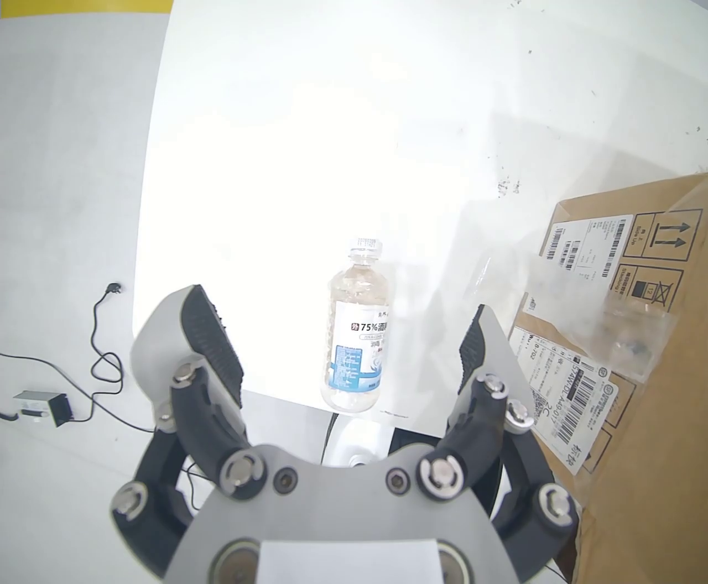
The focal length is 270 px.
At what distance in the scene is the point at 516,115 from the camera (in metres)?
0.27

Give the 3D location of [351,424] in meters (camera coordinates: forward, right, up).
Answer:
(0.677, 0.018, -0.331)

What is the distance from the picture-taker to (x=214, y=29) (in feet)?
0.90

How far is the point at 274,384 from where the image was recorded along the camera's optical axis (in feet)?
1.12

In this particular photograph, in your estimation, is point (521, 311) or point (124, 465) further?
point (124, 465)

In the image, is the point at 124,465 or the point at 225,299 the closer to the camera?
the point at 225,299

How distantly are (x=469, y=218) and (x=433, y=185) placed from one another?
54 mm

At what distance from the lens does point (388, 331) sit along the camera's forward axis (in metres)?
0.32

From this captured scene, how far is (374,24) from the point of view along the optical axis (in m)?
0.26

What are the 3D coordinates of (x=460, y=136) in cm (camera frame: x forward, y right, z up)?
(27.5, 12.4, 17.0)

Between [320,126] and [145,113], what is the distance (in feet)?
3.37

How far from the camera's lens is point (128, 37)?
2.780 feet

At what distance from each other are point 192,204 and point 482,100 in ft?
1.13

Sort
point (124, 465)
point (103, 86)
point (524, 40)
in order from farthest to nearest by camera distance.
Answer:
point (124, 465) → point (103, 86) → point (524, 40)

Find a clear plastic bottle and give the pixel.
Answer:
(357,338)

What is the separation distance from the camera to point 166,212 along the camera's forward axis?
31.5 cm

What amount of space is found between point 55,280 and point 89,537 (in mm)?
1393

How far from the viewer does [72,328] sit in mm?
1039
